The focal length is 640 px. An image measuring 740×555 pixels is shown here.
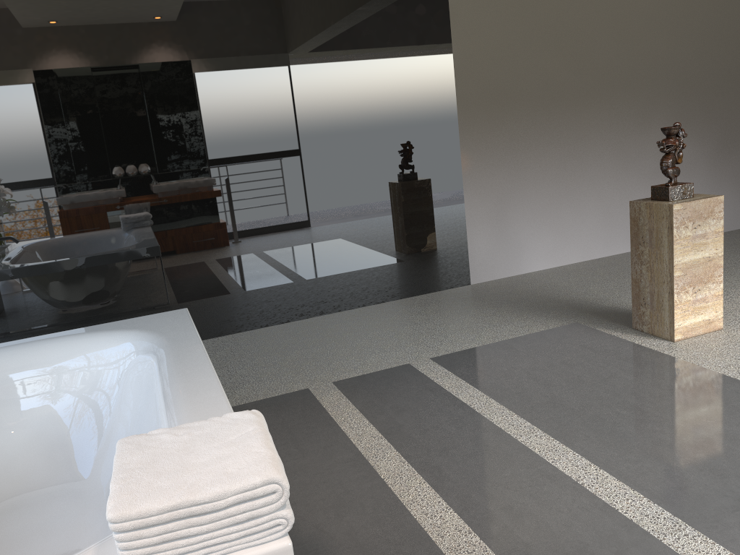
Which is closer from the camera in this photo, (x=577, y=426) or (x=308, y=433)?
(x=577, y=426)

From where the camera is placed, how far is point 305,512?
2.10m

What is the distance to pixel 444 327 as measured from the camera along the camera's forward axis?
3.86 m

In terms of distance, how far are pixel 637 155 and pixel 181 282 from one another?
12.0 ft

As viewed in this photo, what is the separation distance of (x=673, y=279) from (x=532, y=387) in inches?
37.2

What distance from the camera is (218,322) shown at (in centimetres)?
417

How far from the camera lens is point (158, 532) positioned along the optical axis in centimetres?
107

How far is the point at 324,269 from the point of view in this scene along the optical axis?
14.3 ft

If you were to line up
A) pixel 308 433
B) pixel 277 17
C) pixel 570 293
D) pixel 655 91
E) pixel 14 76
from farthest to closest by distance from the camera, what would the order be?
pixel 655 91 > pixel 570 293 > pixel 277 17 > pixel 14 76 > pixel 308 433

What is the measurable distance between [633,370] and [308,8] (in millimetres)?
2878

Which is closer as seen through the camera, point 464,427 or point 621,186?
point 464,427

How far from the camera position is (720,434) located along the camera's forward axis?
2.30 m

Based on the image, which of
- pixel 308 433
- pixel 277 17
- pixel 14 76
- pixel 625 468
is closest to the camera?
pixel 625 468

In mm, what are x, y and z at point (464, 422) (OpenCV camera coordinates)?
(384, 617, 2612)

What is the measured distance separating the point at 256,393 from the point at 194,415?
1463mm

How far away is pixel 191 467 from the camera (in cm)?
117

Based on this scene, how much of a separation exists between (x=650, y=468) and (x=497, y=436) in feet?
1.82

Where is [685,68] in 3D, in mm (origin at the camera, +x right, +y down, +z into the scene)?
(2561, -1646, 5202)

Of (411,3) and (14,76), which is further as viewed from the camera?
(411,3)

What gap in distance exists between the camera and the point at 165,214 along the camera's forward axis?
155 inches

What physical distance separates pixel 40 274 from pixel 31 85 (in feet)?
3.51

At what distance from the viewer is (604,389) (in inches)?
109

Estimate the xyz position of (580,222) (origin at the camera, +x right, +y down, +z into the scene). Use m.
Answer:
(1.67, -0.39, 5.07)
